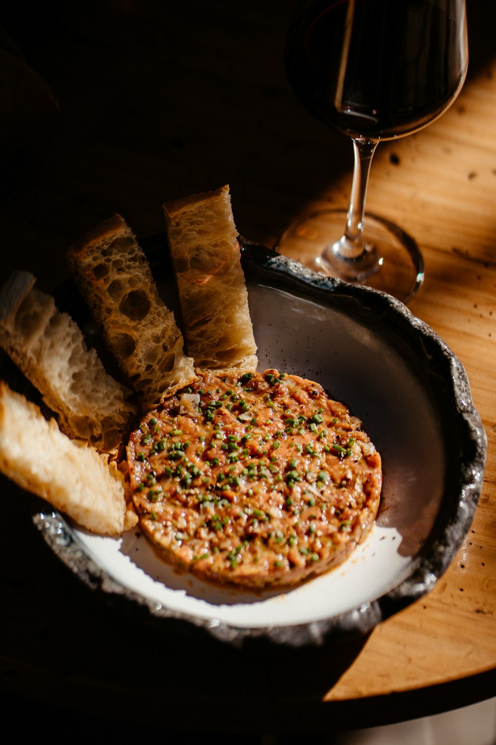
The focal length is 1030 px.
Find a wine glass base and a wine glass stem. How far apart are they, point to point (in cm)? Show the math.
Wine glass base: at (378, 261), depth ~ 60.3 cm
Wine glass stem: at (357, 205), depth ~ 56.8 cm
Gap in the image plane ~ 3.2 cm
Depth gap = 60.3 - 56.8 = 3.5 cm
Distance = sqrt(gap in the image plane**2 + depth gap**2) = sqrt(3.2**2 + 3.5**2) = 4.7 cm
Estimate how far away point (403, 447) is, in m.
0.51
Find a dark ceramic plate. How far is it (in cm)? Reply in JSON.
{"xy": [388, 411], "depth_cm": 52.0}
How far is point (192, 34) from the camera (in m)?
0.71
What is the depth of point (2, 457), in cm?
42.9
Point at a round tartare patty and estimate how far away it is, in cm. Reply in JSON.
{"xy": [254, 479], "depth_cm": 49.1}
